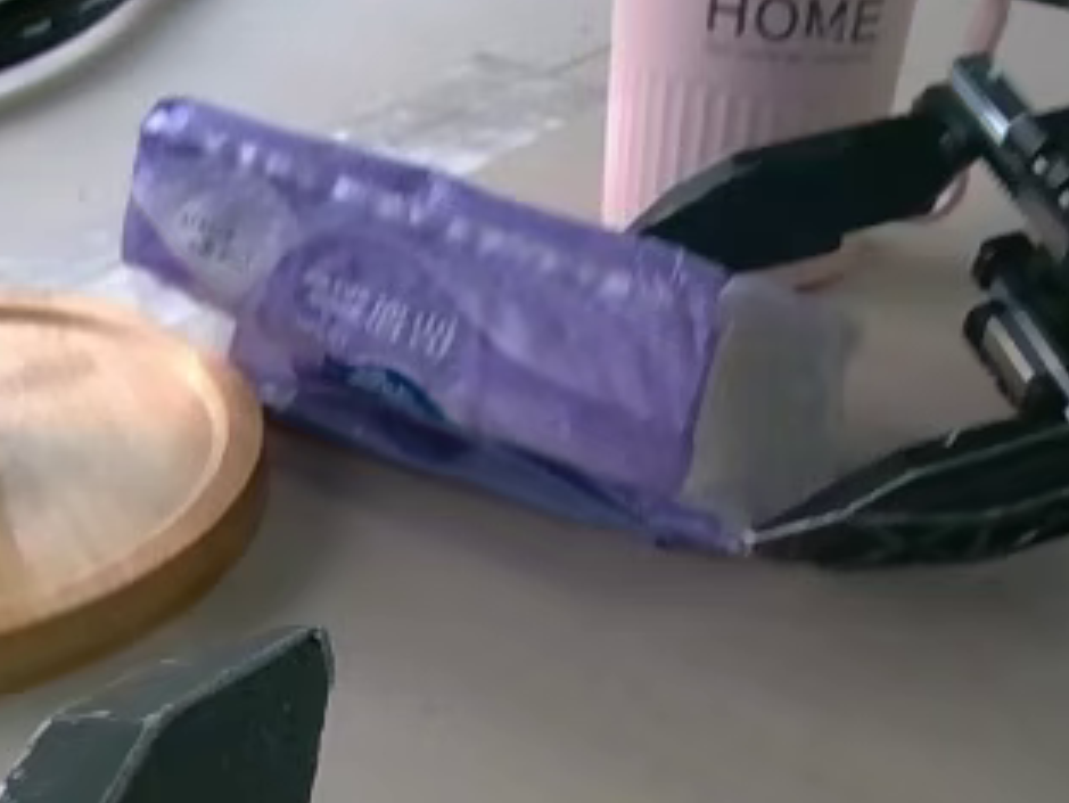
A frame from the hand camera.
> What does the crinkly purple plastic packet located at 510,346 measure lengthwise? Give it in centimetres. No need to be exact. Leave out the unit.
14
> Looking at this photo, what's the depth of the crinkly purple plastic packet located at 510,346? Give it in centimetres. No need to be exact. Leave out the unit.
22
